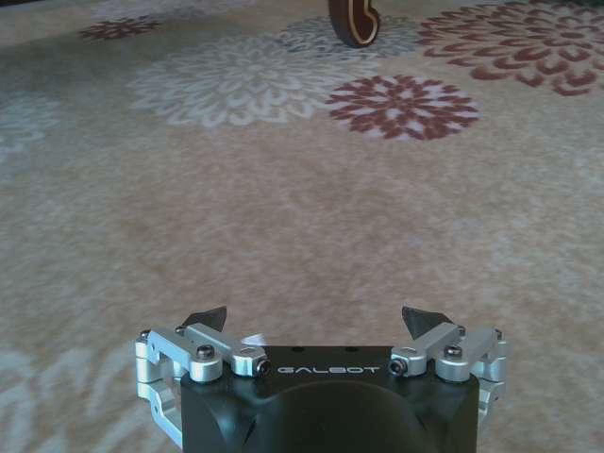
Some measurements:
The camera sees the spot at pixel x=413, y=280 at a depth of 0.323 m.
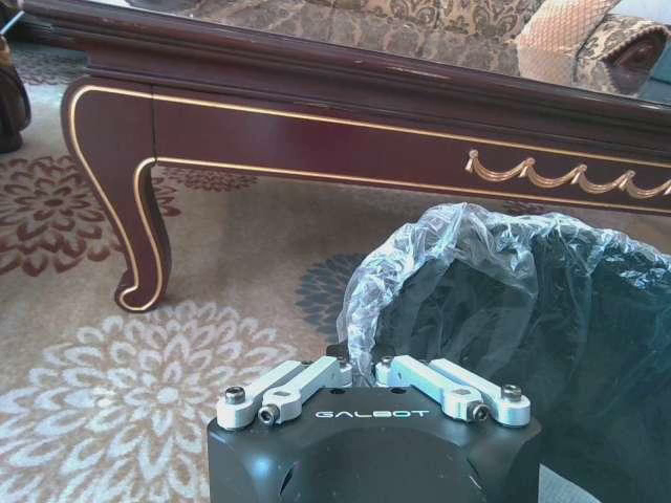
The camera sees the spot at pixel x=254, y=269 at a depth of 0.922 m.
